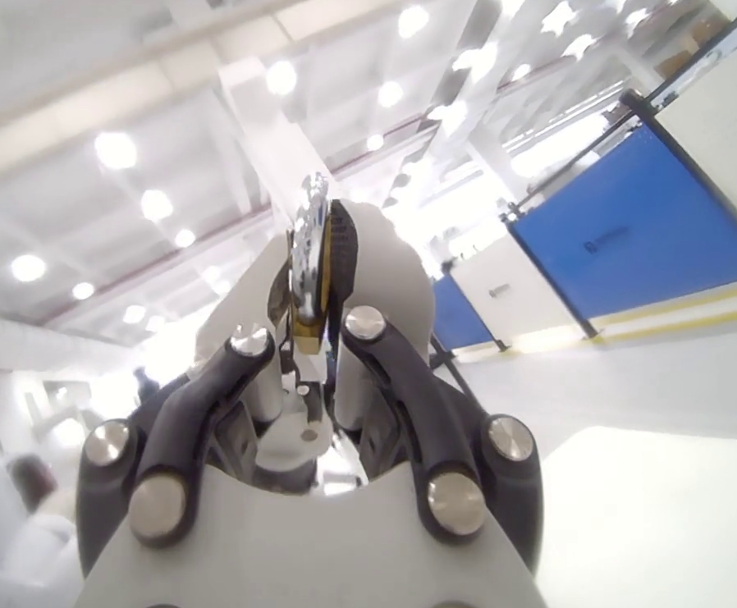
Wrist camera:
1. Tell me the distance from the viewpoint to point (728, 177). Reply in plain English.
Approximately 1.83 m.
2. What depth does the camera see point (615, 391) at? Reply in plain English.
Around 2.31 m.
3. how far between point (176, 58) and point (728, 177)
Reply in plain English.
Best guess: 3.58 m.
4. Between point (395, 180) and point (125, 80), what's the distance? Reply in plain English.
About 4.73 m, straight-line.
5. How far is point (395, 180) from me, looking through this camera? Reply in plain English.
I'd estimate 6.70 m.
